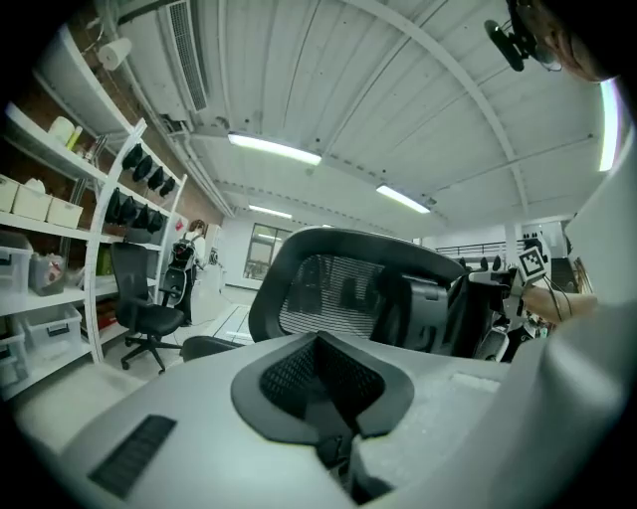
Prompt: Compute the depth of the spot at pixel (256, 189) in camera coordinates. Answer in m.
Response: 3.708 m.

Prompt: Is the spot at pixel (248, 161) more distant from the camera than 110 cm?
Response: Yes.

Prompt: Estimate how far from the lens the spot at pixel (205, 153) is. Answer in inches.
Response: 88.8 in.

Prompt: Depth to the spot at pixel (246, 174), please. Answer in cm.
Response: 302.2 cm.

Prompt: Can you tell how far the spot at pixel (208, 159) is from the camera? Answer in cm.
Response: 246.5 cm.

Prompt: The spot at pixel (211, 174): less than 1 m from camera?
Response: No.

